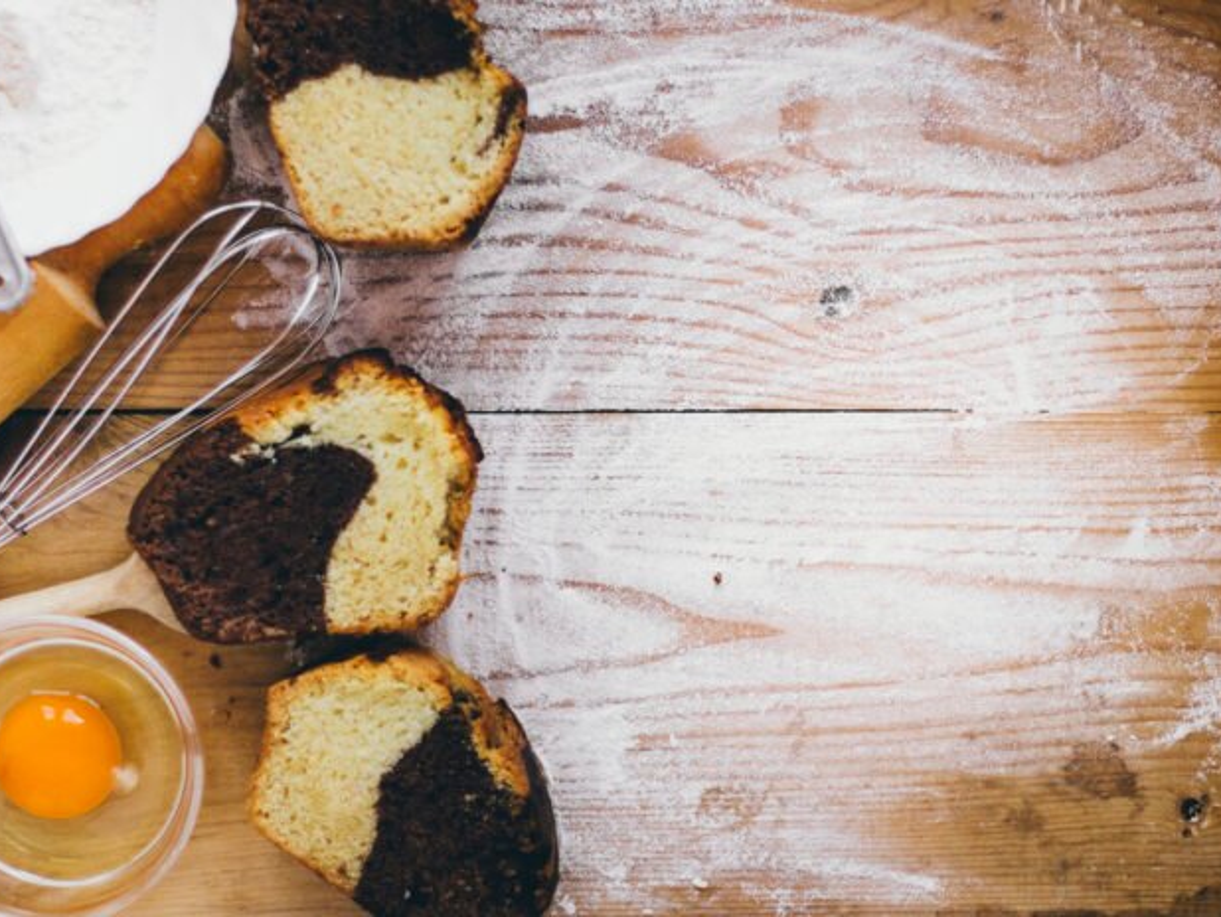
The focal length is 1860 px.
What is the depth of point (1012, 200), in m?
0.56
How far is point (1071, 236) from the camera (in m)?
0.56
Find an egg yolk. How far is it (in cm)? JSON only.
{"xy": [56, 755], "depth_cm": 52.6}
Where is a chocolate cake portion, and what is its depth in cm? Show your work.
Pixel: (315, 508)
Edge pixels: (157, 576), (477, 445)
Span in pixels = √((477 − 157)² + (576 − 445)²) = 346 px
Real span ≈ 9.7 cm
Depth = focal length × real span / span in pixels = 1860 × 9.7 / 346 = 52.1 cm
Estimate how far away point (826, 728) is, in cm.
56.4
